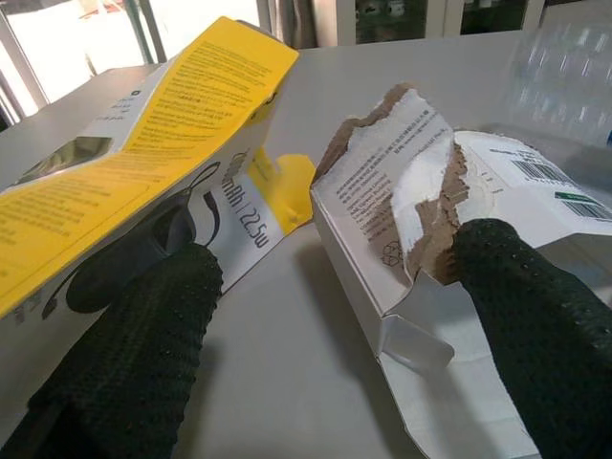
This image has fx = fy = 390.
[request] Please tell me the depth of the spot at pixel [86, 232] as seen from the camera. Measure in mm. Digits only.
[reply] 76
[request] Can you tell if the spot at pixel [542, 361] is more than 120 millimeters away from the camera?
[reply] no
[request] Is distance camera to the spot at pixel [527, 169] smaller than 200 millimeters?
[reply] yes
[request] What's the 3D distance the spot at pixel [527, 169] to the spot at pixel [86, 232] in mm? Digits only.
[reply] 133
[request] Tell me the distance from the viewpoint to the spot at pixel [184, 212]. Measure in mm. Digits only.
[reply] 131
